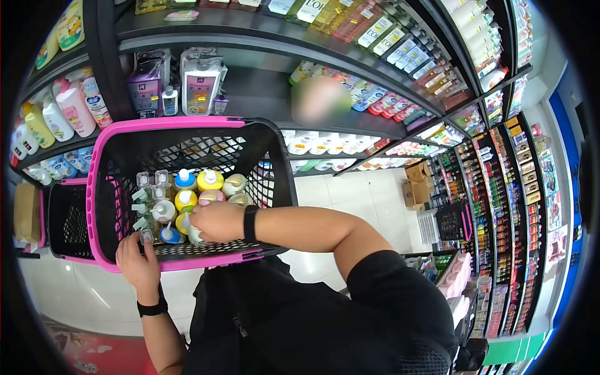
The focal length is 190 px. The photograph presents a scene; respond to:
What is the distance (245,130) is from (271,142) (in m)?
0.088

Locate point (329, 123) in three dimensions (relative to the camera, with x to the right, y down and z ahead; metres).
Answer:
(0.140, -0.301, 0.917)

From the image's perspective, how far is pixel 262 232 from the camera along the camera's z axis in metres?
0.322

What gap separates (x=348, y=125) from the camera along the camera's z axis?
96.9 centimetres

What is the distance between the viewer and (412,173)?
89.56 inches

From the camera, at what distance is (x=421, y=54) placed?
497 mm

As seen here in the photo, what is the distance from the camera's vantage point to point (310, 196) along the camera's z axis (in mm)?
1641

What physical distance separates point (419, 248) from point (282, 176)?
8.834 feet

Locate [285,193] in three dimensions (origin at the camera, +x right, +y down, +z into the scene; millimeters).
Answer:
(-41, 26, 523)

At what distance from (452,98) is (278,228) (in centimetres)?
128.9

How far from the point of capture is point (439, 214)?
6.967ft

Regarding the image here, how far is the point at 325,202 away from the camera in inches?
66.07

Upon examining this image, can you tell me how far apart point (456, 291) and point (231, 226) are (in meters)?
1.563

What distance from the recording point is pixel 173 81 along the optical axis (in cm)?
41.2

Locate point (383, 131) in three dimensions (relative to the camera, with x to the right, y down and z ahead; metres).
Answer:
(0.526, -0.337, 1.112)

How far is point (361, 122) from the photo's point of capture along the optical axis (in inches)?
39.47
